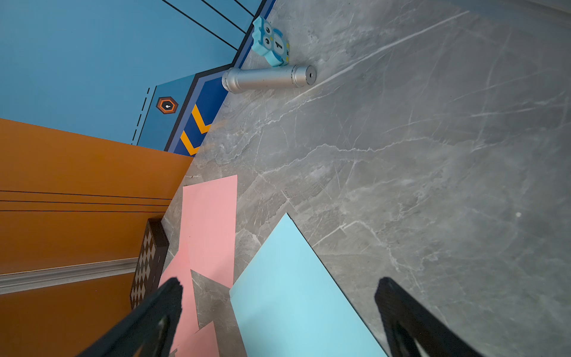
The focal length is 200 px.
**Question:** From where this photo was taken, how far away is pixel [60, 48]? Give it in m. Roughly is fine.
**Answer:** 0.35 meters

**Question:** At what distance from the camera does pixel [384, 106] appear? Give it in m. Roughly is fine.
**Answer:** 0.23 meters

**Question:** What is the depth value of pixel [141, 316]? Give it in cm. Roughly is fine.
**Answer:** 7 centimeters

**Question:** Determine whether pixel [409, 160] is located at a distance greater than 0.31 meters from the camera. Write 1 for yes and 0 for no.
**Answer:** 0

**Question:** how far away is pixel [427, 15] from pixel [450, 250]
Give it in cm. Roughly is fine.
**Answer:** 22 centimeters

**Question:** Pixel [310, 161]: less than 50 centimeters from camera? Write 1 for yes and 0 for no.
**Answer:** 1

